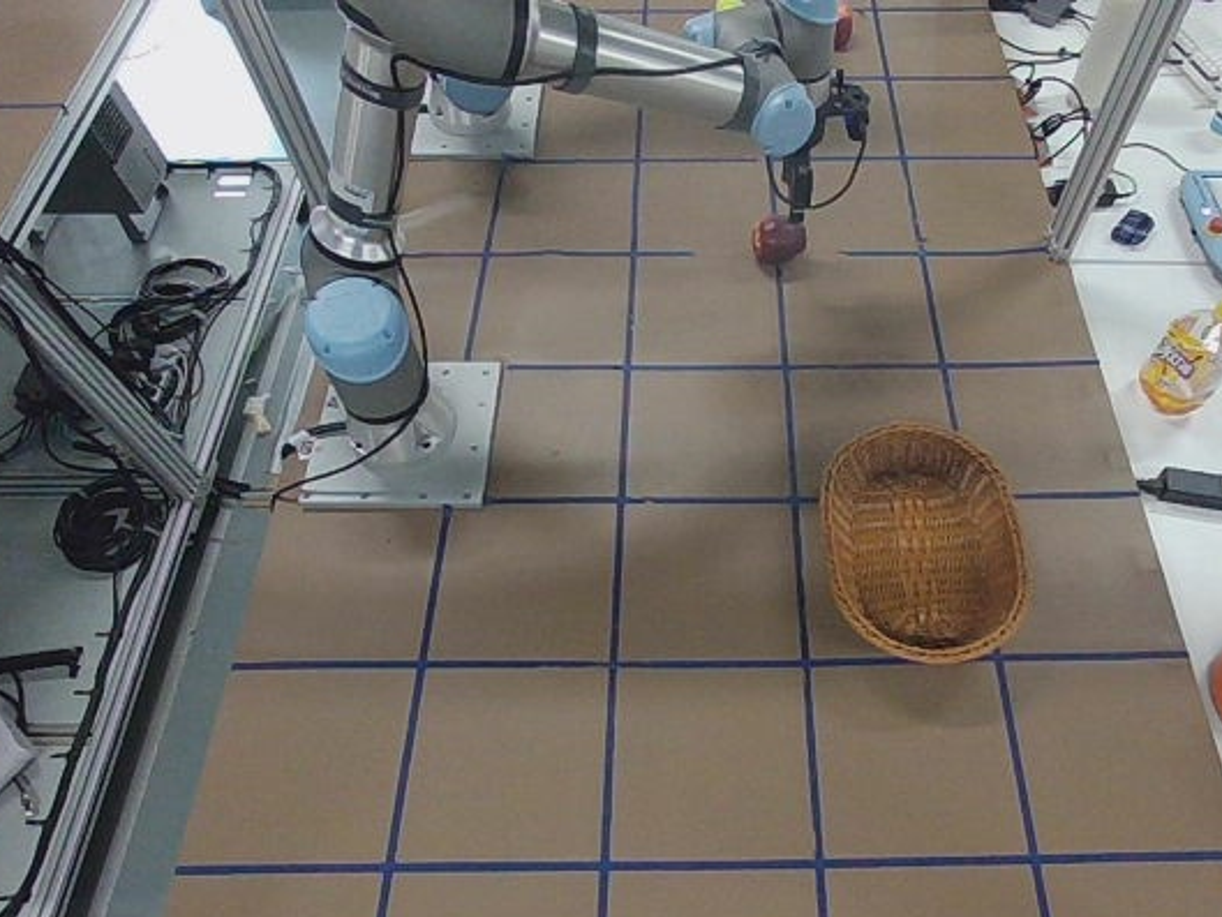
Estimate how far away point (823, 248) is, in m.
1.416
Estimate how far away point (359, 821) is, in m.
0.970
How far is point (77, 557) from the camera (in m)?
1.867
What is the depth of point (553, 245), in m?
1.422
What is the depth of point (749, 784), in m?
0.986
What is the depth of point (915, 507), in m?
1.147
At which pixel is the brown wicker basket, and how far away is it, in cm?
(927, 541), 111.9 cm
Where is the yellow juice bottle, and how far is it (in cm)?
(1186, 366), 127.3 cm
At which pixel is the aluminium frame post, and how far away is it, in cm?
(1151, 45), 110.1 cm
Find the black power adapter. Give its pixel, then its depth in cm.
(1220, 493), 125.3 cm
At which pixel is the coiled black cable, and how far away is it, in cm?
(112, 525), 198.9 cm
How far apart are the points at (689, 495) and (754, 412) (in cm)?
17.3
